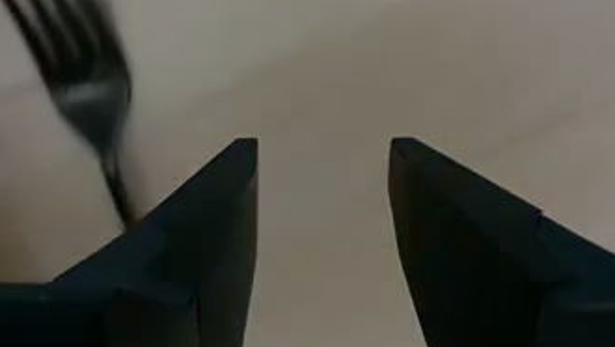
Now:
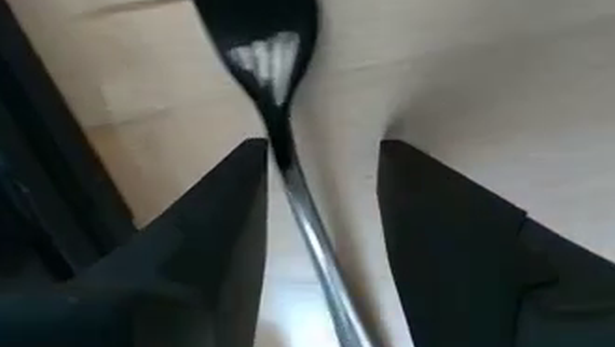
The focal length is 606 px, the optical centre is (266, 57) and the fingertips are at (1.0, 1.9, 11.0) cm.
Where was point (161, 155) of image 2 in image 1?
[7, 222]
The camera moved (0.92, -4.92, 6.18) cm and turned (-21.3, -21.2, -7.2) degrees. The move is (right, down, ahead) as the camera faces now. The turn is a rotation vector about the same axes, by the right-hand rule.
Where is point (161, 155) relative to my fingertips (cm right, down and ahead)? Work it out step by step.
Match in image 1: (7, 222)
Lens distortion: small
Without the rotation = (7, 222) rotated by (21.3, 21.2, 7.2) degrees = (247, -30)
Disparity in y = -30 - 155 = -185 px
Pixels from centre = -30 - 57 = -87 px
Depth = (focal length · move down - pixels from centre · move ahead) / disparity = (606 · (-4.92) - (-87) · 6.18) / (-185) = (-2981.52 - (-537.66)) / (-185) = -2443.86 / (-185) = 13.2 cm
Right of the camera = (x - centre x) · depth / focal length = (161 - 266) · 13.2 / 606 = -2.3 cm
Down from the camera = (y - centre y) · depth / focal length = (155 - 57) · 13.2 / 606 = 2.1 cm
From the fingertips = (right, down, depth) - fingertips = (-2.3, 2.1, 13.2) - (1.0, 1.9, 11.0) = (-3.3, 0.2, 2.2) cm
Between the fingers? no
